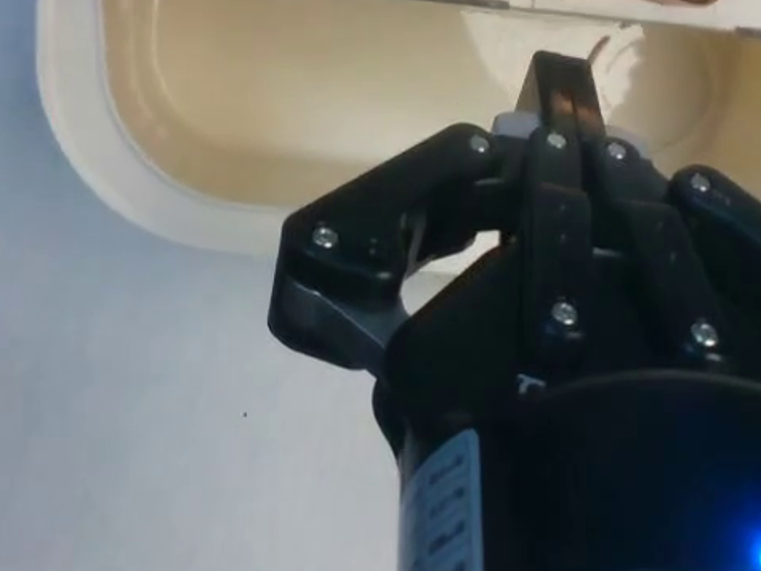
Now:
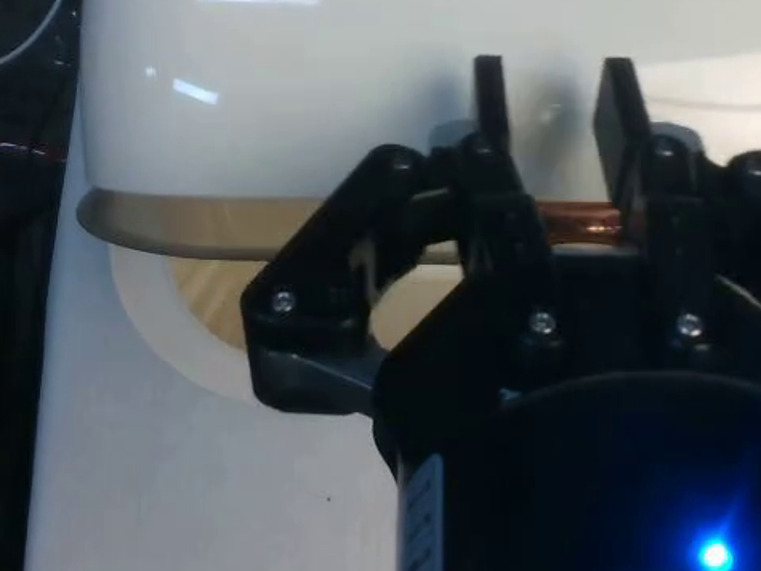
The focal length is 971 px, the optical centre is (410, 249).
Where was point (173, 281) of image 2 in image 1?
[109, 95]
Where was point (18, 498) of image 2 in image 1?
out of view
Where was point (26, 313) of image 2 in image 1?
out of view
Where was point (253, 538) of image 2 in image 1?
[157, 455]
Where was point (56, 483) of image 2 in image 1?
out of view
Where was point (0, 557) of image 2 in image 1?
out of view
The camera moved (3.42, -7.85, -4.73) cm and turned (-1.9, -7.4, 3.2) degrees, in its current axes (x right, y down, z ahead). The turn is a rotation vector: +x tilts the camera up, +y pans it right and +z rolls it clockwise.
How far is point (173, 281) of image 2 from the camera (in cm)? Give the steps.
In image 1: (109, 95)
Lens distortion: small
Without the rotation = (109, 95) rotated by (1.9, 7.4, -3.2) degrees = (232, 80)
Shift in y = 80 − 281 = -201 px
Pixels from centre = 80 − 249 = -169 px
Depth = (focal length × move down − pixels from centre × move ahead) ÷ shift = (971 × (-7.85) − (-169) × (-4.73)) ÷ (-201) = (-7622.35 − 799.37) ÷ (-201) = -8421.72 ÷ (-201) = 41.9 cm
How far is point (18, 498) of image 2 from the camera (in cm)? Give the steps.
In image 1: out of view, so can't triangulate
Estimated depth ≈ 139.4 cm
